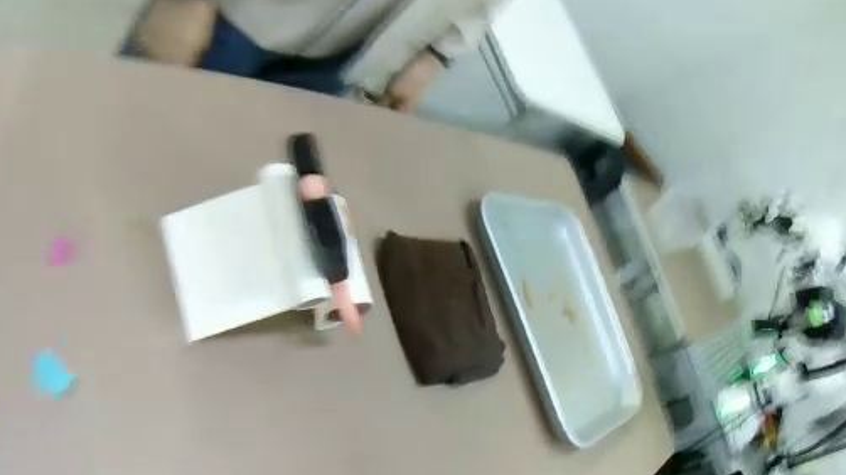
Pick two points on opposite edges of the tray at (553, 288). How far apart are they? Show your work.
Physical size ≈ 36.9 cm
Opposite edges: (518, 197), (608, 431)
Size in pixels = √((608 − 518)² + (431 − 197)²) = 251 px
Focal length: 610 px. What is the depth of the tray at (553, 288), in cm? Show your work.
Depth = focal length × physical size ÷ size in pixels = 610 × 36.9 ÷ 251 = 89.7 cm
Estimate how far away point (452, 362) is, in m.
0.63
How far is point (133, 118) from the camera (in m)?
0.43
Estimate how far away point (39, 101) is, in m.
0.35
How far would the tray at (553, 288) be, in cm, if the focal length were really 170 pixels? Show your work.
Depth = focal length × physical size ÷ size in pixels = 170 × 36.9 ÷ 251 = 25.0 cm
